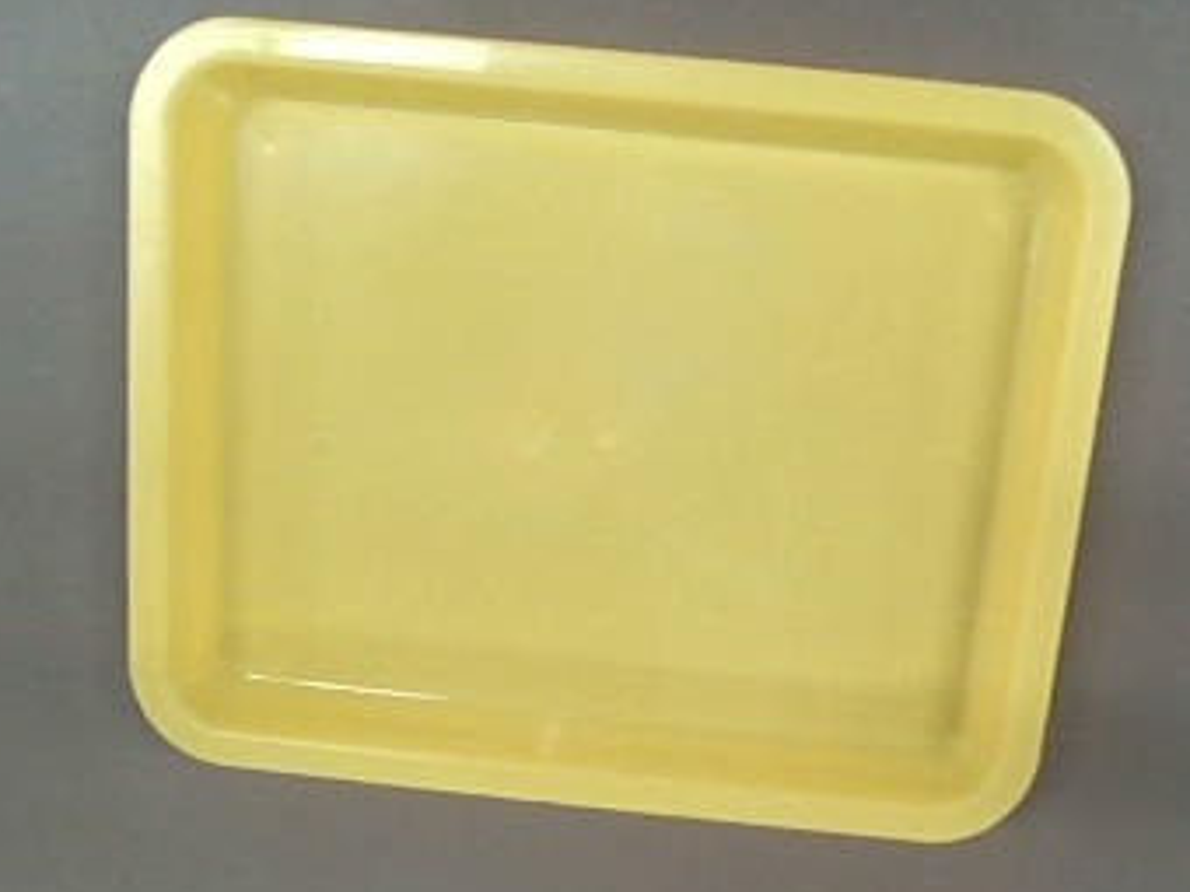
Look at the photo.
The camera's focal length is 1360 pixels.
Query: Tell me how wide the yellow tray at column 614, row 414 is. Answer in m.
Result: 0.333 meters.
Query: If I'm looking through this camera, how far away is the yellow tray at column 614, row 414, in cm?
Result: 49.5 centimeters.
